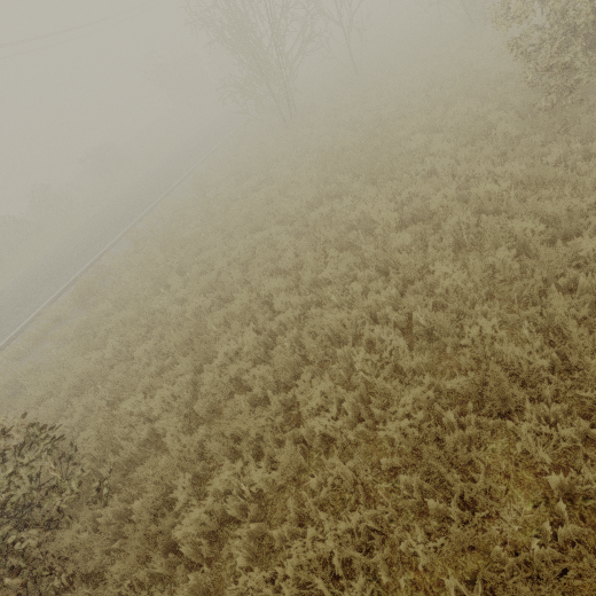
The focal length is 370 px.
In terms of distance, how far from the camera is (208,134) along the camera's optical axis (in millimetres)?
26930

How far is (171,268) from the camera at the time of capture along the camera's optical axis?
480 inches

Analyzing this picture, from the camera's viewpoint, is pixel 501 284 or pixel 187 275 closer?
pixel 501 284

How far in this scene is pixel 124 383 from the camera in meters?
7.66

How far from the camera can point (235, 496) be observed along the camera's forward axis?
16.2ft

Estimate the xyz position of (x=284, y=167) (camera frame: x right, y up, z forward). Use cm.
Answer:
(-46, 489, 1345)

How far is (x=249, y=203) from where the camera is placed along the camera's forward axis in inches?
498

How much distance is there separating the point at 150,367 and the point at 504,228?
744 centimetres

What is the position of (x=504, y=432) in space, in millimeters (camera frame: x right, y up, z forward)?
(2370, -1523, 4153)

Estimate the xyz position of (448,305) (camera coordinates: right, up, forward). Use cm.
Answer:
(233, -10, 552)

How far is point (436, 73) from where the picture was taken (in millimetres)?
13405

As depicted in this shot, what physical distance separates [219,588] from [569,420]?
4.31 m

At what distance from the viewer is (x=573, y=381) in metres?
4.16

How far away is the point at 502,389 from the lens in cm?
415

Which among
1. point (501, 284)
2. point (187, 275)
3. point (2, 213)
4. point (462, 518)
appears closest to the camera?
point (462, 518)

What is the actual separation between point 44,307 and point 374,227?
497 inches

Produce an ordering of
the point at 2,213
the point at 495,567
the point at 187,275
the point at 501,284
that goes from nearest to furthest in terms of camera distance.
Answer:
the point at 495,567
the point at 501,284
the point at 187,275
the point at 2,213

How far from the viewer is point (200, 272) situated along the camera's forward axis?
1052cm

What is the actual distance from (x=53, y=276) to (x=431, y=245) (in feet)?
52.6

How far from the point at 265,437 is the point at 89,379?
5.67 m

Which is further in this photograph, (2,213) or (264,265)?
(2,213)

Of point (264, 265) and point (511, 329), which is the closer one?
point (511, 329)

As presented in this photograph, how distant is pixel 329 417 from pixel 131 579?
3.06 metres
